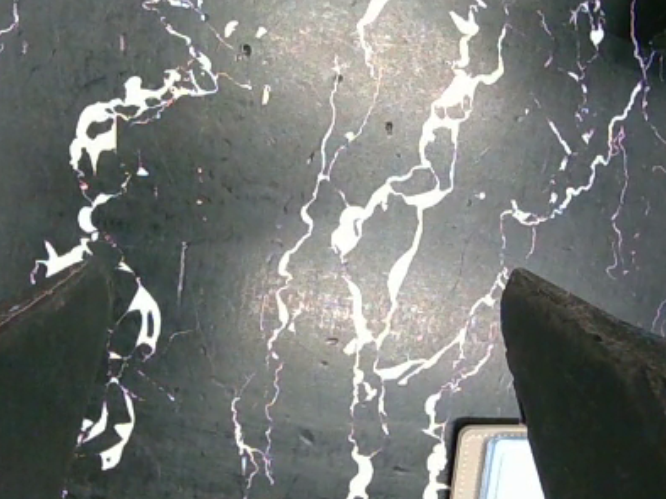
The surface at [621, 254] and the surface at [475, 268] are 2.6 inches apart.
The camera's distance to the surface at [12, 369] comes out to 4.0 inches.
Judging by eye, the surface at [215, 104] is 10.0 inches from the camera.
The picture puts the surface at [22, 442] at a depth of 4.2 inches.
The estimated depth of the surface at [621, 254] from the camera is 11.5 inches.
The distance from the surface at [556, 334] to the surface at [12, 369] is 3.6 inches.
